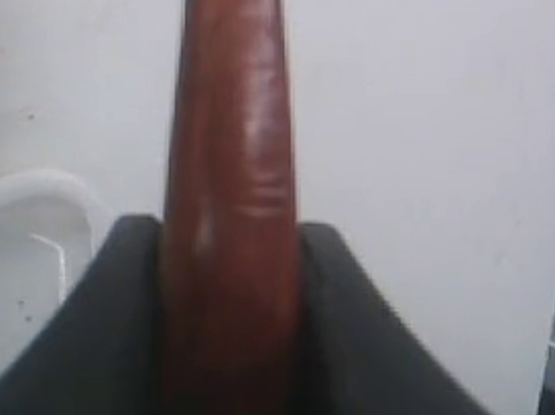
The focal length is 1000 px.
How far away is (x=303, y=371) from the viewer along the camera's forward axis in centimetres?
9.2

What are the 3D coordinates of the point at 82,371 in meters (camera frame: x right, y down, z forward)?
(-0.016, 0.013, 0.084)

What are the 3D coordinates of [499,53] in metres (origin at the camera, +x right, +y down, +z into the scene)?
(0.093, -0.064, 0.420)

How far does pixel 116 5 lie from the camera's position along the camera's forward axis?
0.844 ft

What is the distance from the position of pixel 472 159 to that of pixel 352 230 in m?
0.081

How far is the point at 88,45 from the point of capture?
0.255 m

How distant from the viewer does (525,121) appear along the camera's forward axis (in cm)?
45.5

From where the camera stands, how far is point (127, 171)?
28.0 centimetres

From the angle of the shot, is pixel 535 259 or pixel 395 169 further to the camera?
pixel 535 259

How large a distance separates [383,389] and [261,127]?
2.7cm

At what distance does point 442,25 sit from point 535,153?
11.7 centimetres

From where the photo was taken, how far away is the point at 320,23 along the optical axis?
1.062ft

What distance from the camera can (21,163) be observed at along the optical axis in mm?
251

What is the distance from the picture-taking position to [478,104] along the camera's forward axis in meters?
0.419

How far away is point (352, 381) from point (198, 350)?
0.015 m

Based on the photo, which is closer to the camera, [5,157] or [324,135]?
[5,157]

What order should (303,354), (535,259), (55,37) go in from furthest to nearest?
(535,259), (55,37), (303,354)

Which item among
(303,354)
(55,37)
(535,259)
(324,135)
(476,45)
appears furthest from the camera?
(535,259)

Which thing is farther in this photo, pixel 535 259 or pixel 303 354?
pixel 535 259

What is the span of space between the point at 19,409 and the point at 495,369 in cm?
45.1

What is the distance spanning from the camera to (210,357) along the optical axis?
92mm

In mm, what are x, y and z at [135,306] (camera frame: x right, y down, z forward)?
(-13, 9, 95)
